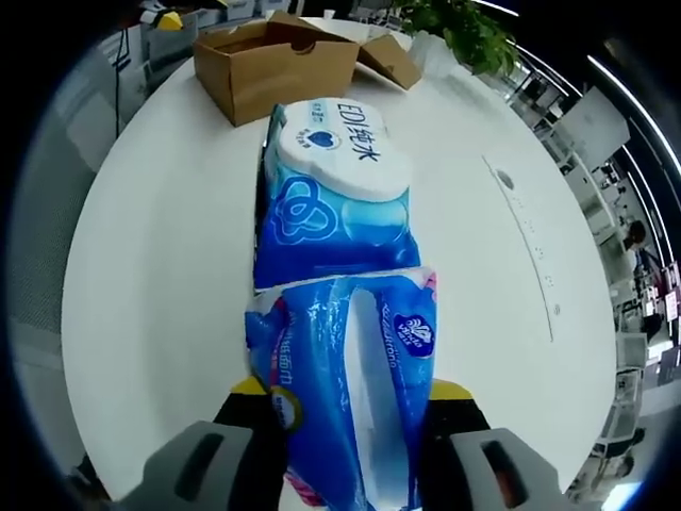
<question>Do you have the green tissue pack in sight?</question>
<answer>No.</answer>
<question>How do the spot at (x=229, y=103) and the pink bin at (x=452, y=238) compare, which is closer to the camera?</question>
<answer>No pink bin in view, so I can't say.</answer>
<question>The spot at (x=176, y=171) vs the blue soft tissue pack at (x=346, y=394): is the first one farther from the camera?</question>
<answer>Yes.</answer>
